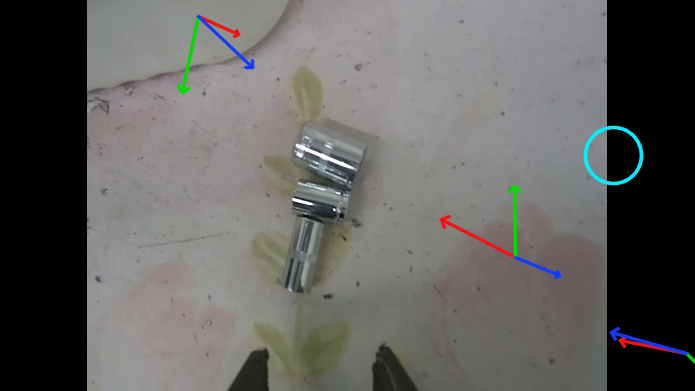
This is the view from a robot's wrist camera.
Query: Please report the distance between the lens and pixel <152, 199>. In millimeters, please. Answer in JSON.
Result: {"answer_mm": 123}
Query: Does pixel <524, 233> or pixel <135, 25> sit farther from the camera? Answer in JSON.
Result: {"answer": "pixel <524, 233>"}
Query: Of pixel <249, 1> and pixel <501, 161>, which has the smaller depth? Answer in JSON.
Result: {"answer": "pixel <249, 1>"}
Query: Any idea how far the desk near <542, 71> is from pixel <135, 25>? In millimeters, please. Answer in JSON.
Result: {"answer_mm": 147}
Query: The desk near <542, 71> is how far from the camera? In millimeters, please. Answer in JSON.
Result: {"answer_mm": 126}
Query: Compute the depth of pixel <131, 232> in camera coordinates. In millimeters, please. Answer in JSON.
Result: {"answer_mm": 121}
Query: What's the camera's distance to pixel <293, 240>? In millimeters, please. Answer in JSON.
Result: {"answer_mm": 115}
